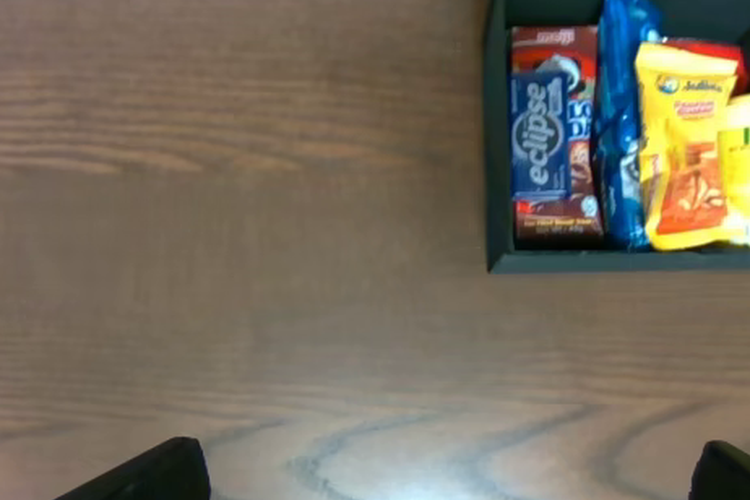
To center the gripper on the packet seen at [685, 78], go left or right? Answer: I'm going with right.
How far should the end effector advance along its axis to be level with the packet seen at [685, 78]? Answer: The packet seen at [685, 78] is 26.2 cm ahead.
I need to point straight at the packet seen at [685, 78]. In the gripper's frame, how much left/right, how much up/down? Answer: It's 14.2 cm to the right and 4.3 cm up.
